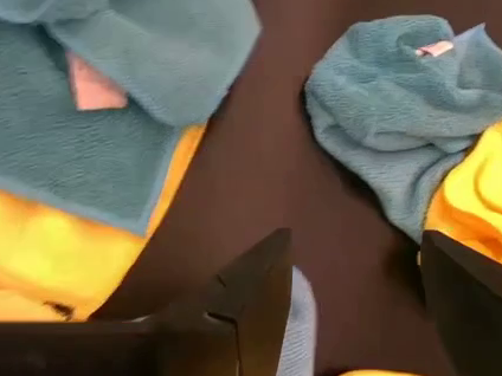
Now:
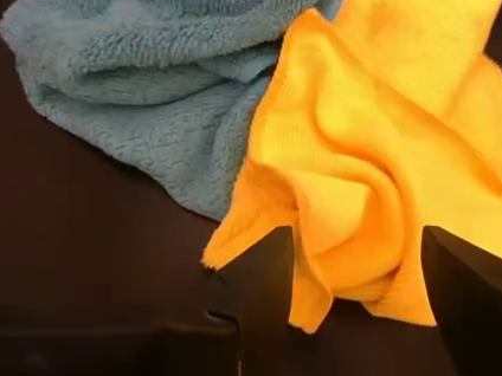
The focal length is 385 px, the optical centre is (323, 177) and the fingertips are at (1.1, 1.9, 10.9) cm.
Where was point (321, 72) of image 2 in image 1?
[489, 156]
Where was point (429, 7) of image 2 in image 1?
out of view
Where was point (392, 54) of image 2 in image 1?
out of view
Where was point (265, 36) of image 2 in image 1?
[476, 131]
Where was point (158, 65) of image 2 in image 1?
[416, 135]
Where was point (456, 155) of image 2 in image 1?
out of view
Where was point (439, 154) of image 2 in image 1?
out of view
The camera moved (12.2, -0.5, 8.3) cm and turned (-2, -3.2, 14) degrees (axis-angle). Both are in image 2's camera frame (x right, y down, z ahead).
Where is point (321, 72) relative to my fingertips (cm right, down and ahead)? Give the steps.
Match in image 1: (489, 156)
Lens distortion: small
With the camera's turn undone = (489, 156) rotated by (2, 3.2, -14) degrees = (504, 98)
Parallax in x = 504 - 321 = 183 px
Pixels from centre = 504 - 323 = 181 px
Depth = (focal length * move right - pixels from centre * move ahead) / parallax = (385 * 12.2 - 181 * 8.3) / 183 = (4697 - 1502.3) / 183 = 3194.7 / 183 = 17.5 cm
Right of the camera = (x - centre x) * depth / focal length = (321 - 323) * 17.5 / 385 = -0.1 cm
Down from the camera = (y - centre y) * depth / focal length = (72 - 177) * 17.5 / 385 = -4.8 cm
From the fingertips = (right, down, depth) - fingertips = (-0.1, -4.8, 17.5) - (1.1, 1.9, 10.9) = (-1.2, -6.7, 6.6) cm
If I closed now, would that point be between the fingertips? no
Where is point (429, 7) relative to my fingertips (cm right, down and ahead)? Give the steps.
Match in image 1: out of view, so can't triangulate
Estimated depth ~ 21.6 cm
Right of the camera = (x - centre x) * depth / focal length = (429 - 323) * 21.6 / 385 = 5.9 cm
Down from the camera = (y - centre y) * depth / focal length = (7 - 177) * 21.6 / 385 = -9.5 cm
From the fingertips = (right, down, depth) - fingertips = (5.9, -9.5, 21.6) - (1.1, 1.9, 10.9) = (4.8, -11.4, 10.7) cm
If I closed now, would that point be between the fingertips? no
